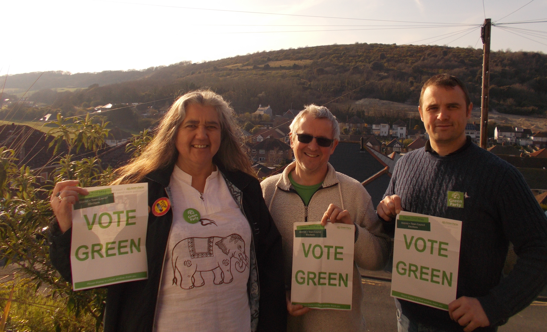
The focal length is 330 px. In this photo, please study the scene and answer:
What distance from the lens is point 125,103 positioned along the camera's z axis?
40.5 ft

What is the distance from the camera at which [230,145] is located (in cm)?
252

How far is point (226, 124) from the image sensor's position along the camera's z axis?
247 centimetres

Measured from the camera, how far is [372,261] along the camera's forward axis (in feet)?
7.60

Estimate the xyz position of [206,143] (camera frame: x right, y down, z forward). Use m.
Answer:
(-0.45, -0.15, 2.20)

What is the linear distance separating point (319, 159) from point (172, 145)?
3.44ft

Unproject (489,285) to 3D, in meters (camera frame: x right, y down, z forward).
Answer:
(1.33, 0.74, 2.02)

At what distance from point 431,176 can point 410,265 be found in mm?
611

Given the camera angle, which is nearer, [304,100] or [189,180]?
[189,180]

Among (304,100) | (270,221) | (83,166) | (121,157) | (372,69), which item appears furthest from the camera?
(372,69)

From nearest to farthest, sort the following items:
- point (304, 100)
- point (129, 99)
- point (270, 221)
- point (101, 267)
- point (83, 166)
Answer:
1. point (101, 267)
2. point (270, 221)
3. point (83, 166)
4. point (129, 99)
5. point (304, 100)

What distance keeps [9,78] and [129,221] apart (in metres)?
2.18

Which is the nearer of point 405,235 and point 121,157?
point 405,235

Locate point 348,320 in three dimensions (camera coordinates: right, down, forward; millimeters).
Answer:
(534, 1095, 2330)

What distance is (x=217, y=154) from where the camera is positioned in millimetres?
2471

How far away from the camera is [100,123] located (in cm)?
362

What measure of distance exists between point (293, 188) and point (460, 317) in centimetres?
134

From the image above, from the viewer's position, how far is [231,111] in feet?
8.35

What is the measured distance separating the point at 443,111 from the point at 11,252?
337 centimetres

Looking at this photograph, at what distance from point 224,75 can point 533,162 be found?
4975cm

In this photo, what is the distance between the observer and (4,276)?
2947mm

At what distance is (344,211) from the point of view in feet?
7.08

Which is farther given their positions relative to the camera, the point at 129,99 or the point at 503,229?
the point at 129,99
